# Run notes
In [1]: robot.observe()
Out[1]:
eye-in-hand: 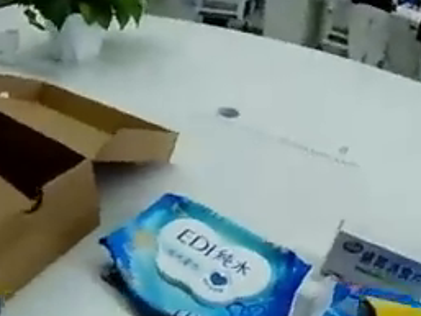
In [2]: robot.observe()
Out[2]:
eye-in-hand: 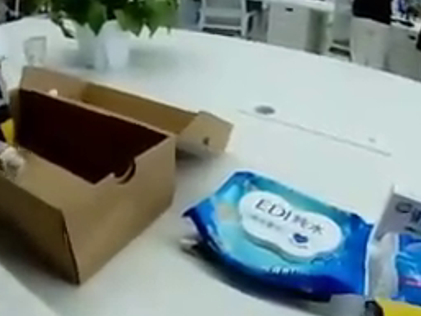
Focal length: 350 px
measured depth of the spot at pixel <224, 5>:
3252 mm.
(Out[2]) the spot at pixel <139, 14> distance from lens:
769 mm.
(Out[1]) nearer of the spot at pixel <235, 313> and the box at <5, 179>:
The spot at pixel <235, 313>.
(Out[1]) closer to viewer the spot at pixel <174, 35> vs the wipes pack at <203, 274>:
The wipes pack at <203, 274>.
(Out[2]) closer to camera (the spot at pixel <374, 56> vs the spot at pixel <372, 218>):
The spot at pixel <372, 218>.
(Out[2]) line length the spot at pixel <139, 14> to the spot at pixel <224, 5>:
2770 mm.
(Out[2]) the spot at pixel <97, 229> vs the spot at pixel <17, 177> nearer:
The spot at pixel <97, 229>.
